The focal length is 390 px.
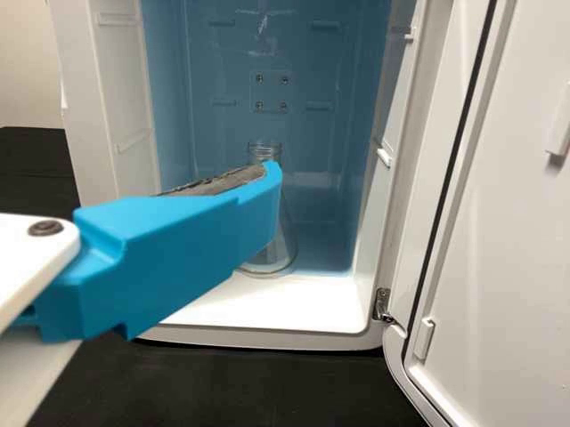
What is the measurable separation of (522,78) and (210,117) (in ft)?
1.10

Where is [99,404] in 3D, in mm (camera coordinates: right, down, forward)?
(-147, 153, 316)

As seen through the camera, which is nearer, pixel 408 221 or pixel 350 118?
pixel 408 221

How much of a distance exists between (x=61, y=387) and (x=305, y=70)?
0.39 metres

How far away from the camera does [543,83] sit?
0.637ft

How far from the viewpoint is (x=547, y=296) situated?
204 millimetres

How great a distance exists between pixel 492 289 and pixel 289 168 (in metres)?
0.31

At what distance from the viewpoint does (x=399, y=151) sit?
279mm

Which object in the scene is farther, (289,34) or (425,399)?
(289,34)

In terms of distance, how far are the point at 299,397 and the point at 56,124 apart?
837 mm

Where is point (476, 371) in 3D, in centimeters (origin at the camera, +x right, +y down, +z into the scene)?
(12.7, 10.3, 25.5)

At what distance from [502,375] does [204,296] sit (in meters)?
0.26

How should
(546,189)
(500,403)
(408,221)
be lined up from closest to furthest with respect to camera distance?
(546,189), (500,403), (408,221)

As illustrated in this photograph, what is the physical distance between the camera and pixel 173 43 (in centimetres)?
39.9

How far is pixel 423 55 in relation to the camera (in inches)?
9.93

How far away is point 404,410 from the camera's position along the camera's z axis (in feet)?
1.04

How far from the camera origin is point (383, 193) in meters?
0.31

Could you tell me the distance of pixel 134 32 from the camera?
322 mm

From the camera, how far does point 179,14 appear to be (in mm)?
400

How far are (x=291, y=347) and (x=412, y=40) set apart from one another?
273mm

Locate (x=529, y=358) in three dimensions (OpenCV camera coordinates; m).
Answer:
(0.138, 0.081, 0.218)

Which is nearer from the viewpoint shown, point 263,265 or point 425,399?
point 425,399

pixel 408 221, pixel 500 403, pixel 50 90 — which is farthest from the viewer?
pixel 50 90
